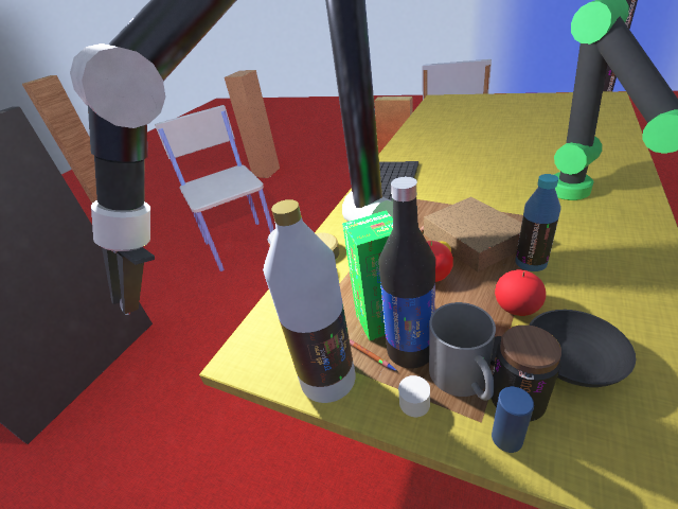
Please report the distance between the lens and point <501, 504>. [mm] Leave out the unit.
1238
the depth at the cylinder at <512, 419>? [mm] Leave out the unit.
442
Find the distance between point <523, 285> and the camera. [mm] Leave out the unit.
617
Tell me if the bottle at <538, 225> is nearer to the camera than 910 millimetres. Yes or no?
yes
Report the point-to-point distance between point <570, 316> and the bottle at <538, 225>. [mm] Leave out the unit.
166
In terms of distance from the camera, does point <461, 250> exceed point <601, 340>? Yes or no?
yes
